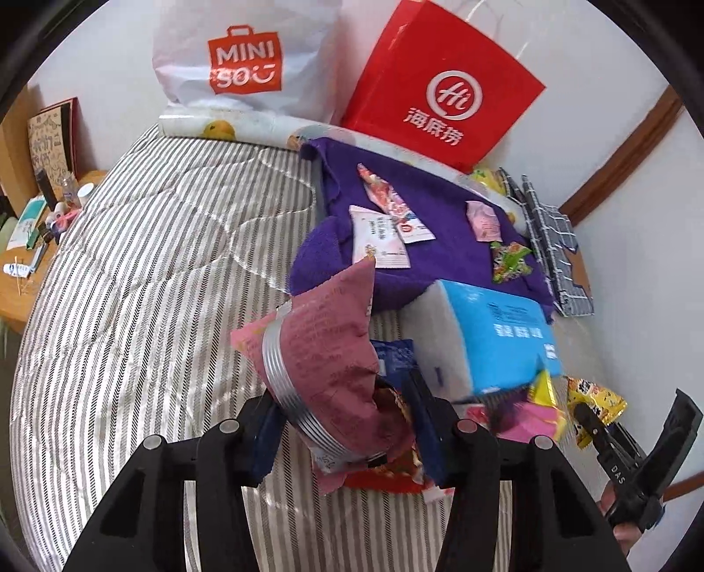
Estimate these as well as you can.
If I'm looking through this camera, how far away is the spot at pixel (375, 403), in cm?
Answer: Around 10 cm.
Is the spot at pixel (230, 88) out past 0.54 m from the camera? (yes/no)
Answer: No.
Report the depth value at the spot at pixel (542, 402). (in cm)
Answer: Around 16 cm.
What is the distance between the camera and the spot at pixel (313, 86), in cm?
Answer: Around 25 cm.
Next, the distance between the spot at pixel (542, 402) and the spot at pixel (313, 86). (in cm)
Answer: Around 41 cm.
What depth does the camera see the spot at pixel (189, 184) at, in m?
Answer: Around 0.22 m.
